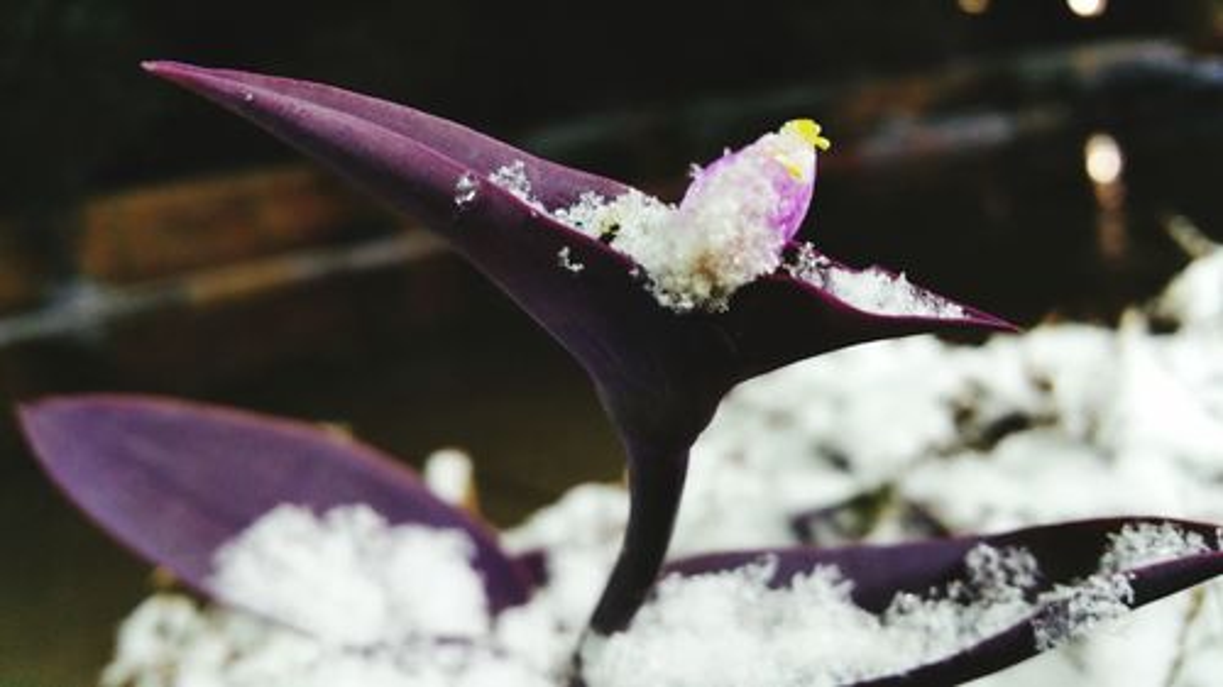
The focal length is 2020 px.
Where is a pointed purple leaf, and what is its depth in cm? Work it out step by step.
Location: (571, 304)
Endpoints: (160, 62), (725, 392)
Span in pixels = sqrt((725 - 160)**2 + (392 - 62)**2) = 654 px
True span ~ 7.6 cm
Depth = focal length * true span / span in pixels = 2020 * 7.6 / 654 = 23.5 cm
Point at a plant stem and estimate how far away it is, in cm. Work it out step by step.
Location: (642, 536)
Endpoints: (607, 634), (671, 453)
Span in pixels = sqrt((671 - 607)**2 + (634 - 453)**2) = 192 px
True span ~ 2.5 cm
Depth = focal length * true span / span in pixels = 2020 * 2.5 / 192 = 26.3 cm
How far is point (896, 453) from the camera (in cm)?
36.3
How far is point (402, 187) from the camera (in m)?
0.232
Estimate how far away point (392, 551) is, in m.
0.311
